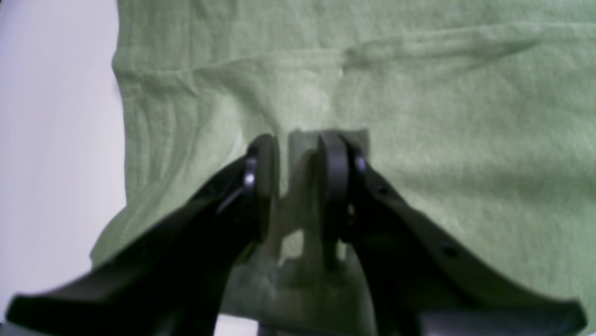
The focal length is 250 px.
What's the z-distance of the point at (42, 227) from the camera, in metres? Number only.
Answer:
0.18
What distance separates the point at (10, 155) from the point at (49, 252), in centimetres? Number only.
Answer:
8
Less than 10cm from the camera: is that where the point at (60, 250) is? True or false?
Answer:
False.
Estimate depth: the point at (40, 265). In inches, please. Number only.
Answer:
7
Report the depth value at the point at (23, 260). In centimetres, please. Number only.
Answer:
18
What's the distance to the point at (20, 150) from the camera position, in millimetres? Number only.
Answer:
182
